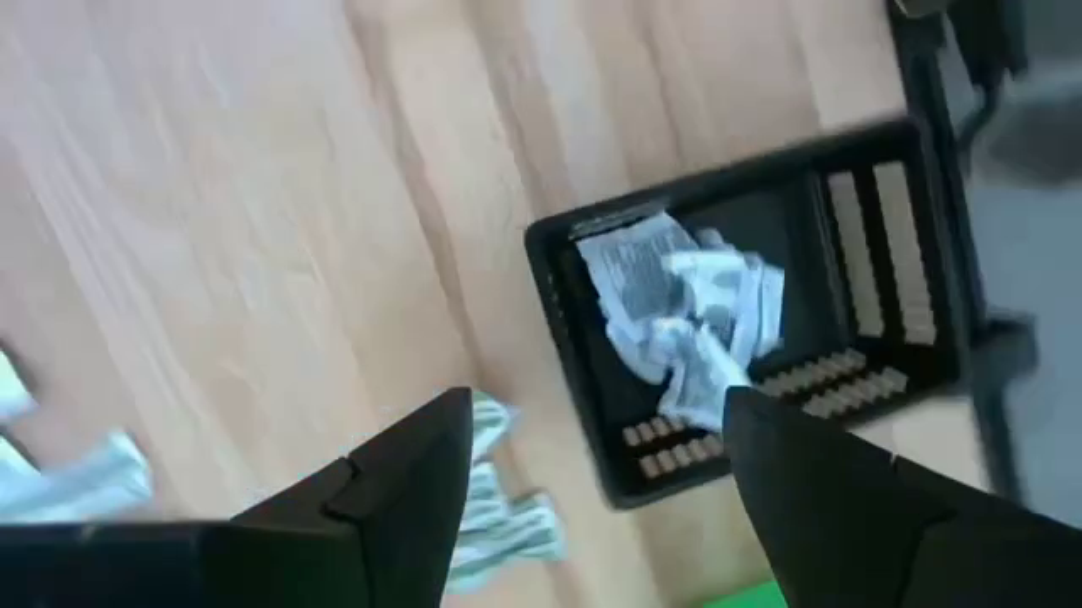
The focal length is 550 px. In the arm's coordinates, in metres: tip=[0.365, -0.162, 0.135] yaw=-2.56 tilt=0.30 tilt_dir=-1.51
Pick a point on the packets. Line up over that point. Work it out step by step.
Packets: at (687, 313)
Where the gripper would land: (524, 325)
Error right in the picture ≈ 0.064 m
Error up in the picture ≈ 0.007 m
Picture right, in the arm's axes = (cos(yaw), sin(yaw)) = (cos(-2.56), sin(-2.56)) = (-0.836, -0.549)
Picture up, in the arm's axes = (-sin(yaw), cos(yaw)) = (0.549, -0.836)
Move = error right × picture right + error up × picture up = 0.064 × (-0.836, -0.549) + 0.007 × (0.549, -0.836) = (-0.050, -0.041) m
Goal = tip + move = (0.365, -0.162) + (-0.050, -0.041) = (0.315, -0.203) m
Length of the move = √((-0.050)² + (-0.041)²) = 0.065 m
Already lined up (within 0.02 m)? 0.065 ≥ 0.02, so no
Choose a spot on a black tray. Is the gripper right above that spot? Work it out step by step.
Black tray: at (915, 345)
Where the gripper would land: (524, 325)
Error right in the picture ≈ 0.158 m
Error up in the picture ≈ -0.008 m
Picture right, in the arm's axes = (cos(yaw), sin(yaw)) = (cos(-2.56), sin(-2.56)) = (-0.836, -0.549)
Picture up, in the arm's axes = (-sin(yaw), cos(yaw)) = (0.549, -0.836)
Move = error right × picture right + error up × picture up = 0.158 × (-0.836, -0.549) + (-0.008) × (0.549, -0.836) = (-0.136, -0.080) m
Goal = tip + move = (0.365, -0.162) + (-0.136, -0.080) = (0.229, -0.242) m
Length of the move = √((-0.136)² + (-0.080)²) = 0.158 m
Lined up (within 0.02 m)? 0.158 ≥ 0.02, so no
